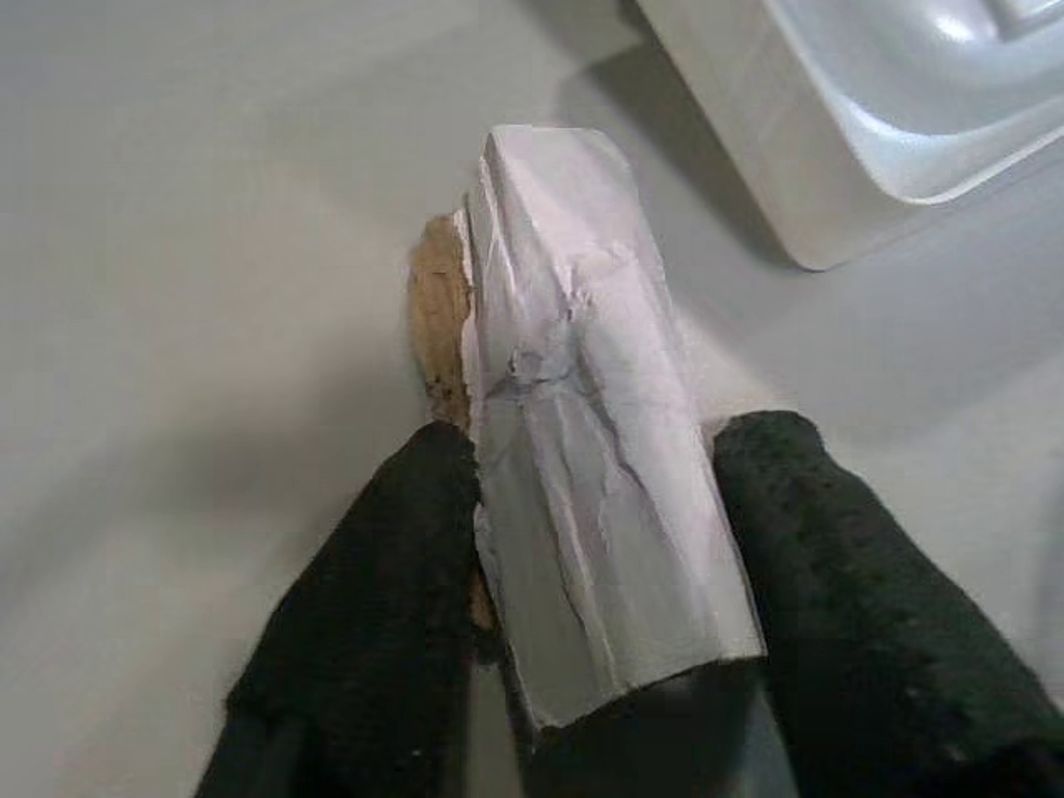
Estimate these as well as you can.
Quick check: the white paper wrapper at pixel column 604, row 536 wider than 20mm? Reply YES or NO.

YES

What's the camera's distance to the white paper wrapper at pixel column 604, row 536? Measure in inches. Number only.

3.0

